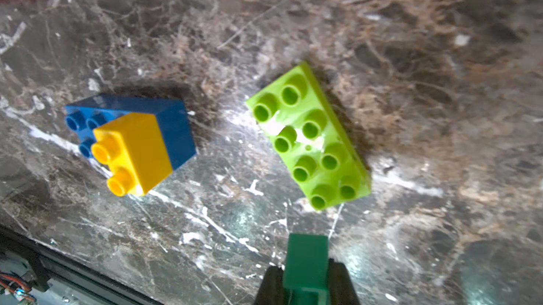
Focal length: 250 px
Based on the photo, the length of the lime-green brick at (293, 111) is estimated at 6 centimetres.
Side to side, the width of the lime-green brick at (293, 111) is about 3 centimetres.
